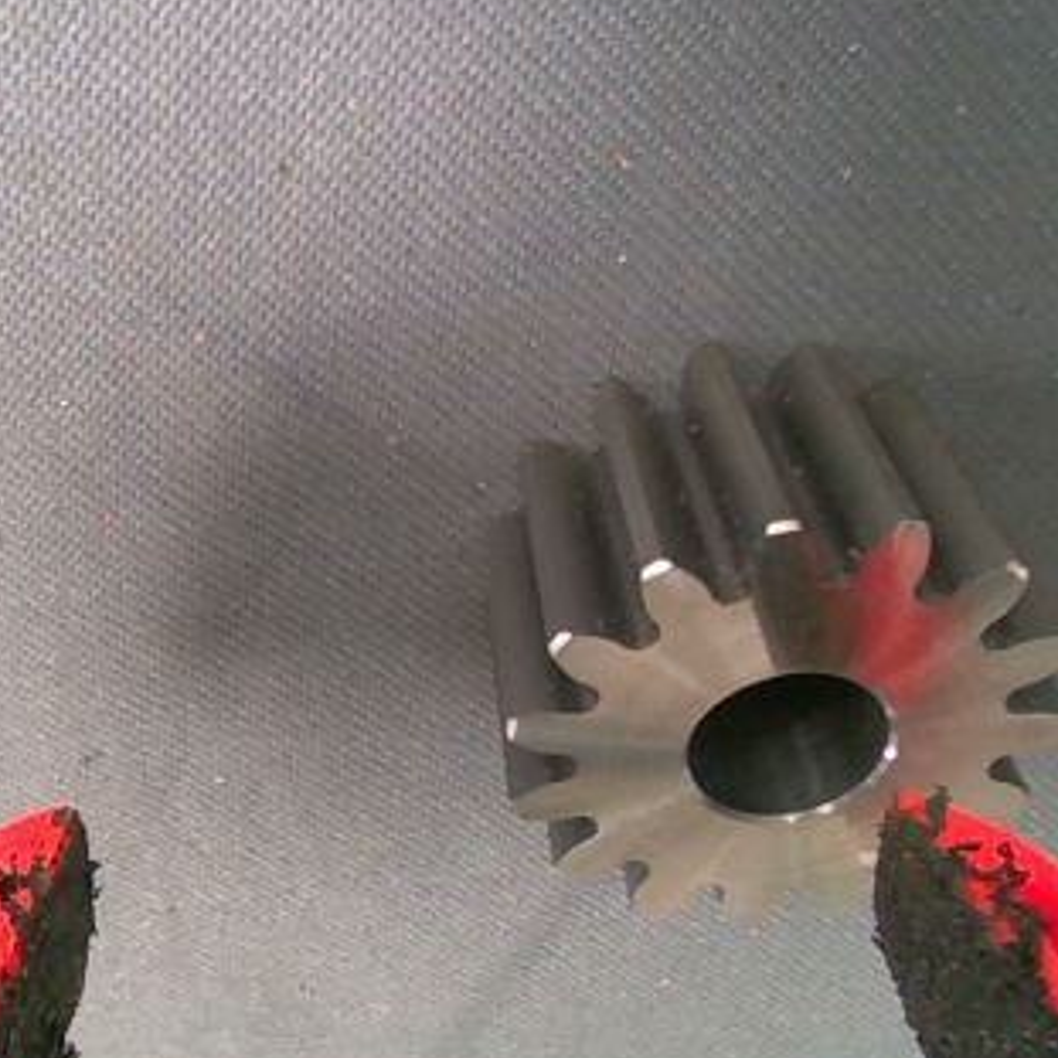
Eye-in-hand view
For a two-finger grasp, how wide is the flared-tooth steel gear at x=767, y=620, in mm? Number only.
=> 37
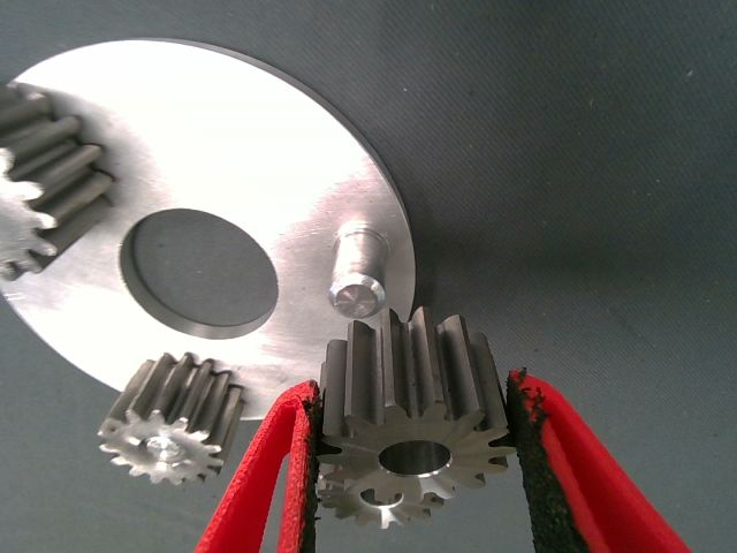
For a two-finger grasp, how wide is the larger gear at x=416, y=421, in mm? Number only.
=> 35
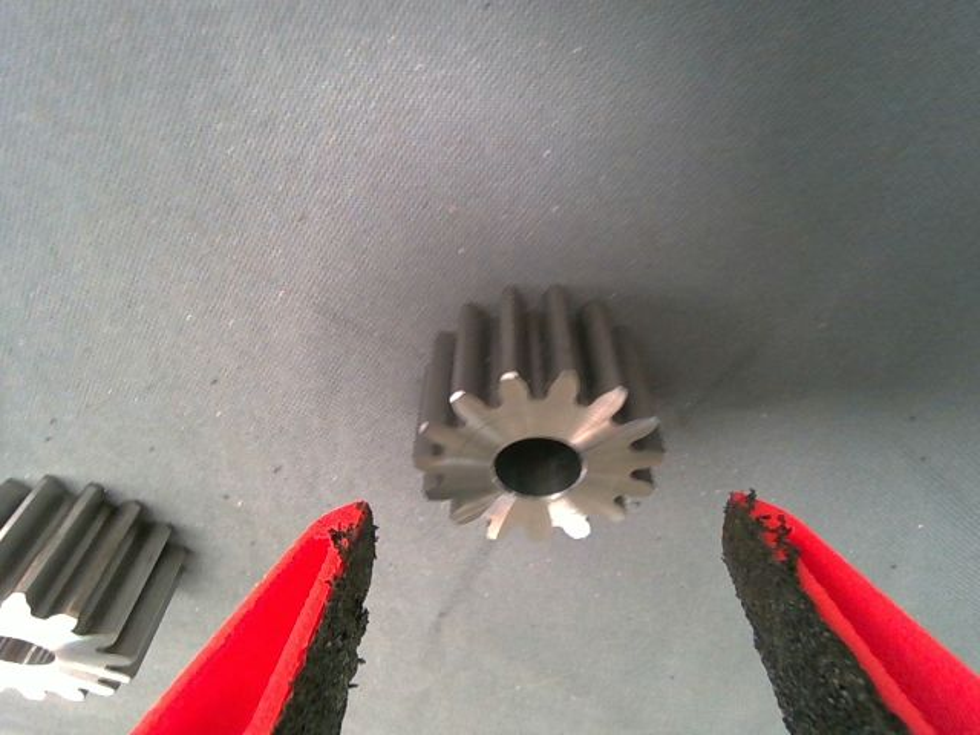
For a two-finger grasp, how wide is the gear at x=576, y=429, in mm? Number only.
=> 36
